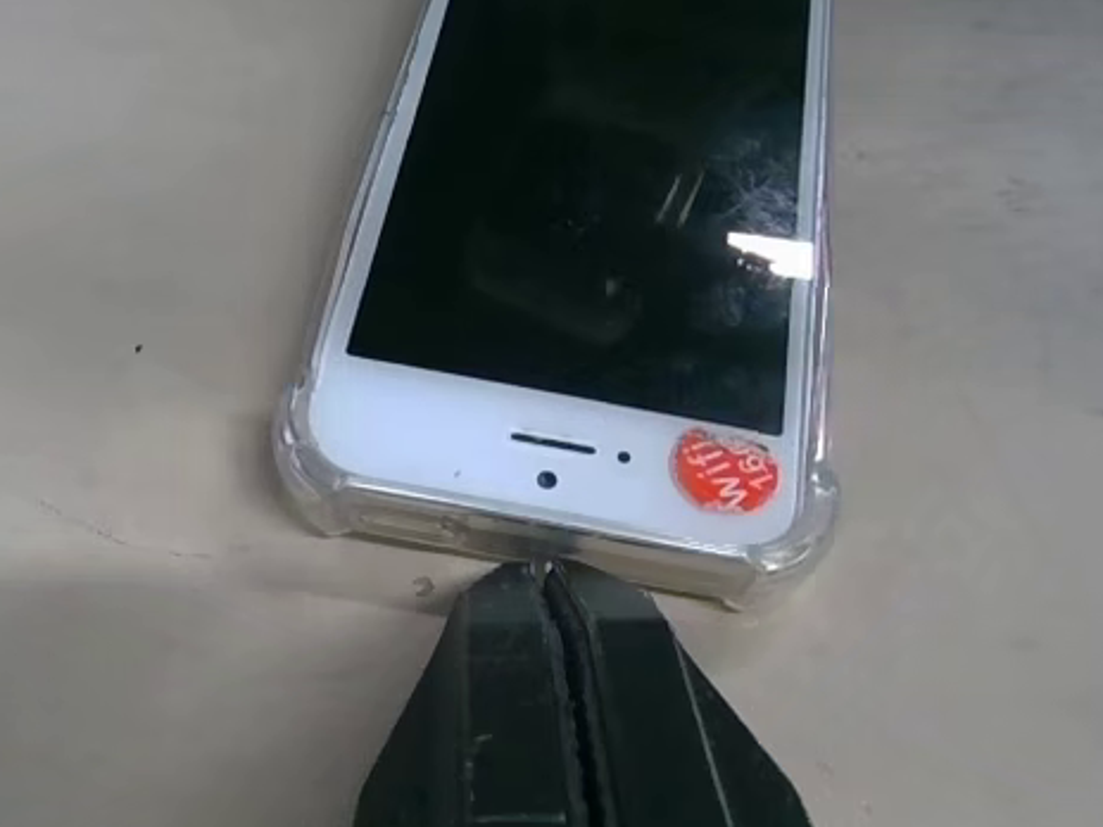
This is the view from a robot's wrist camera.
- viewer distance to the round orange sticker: 10.4 cm.
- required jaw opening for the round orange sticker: 1.2 cm.
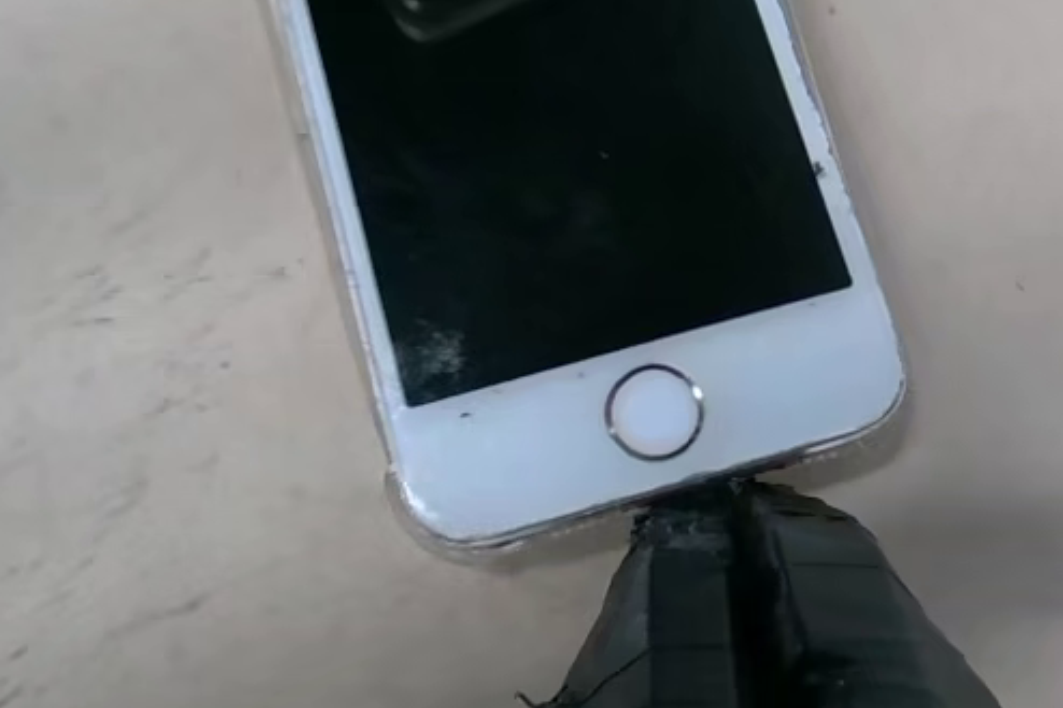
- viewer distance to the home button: 9.4 cm.
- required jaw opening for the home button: 1.0 cm.
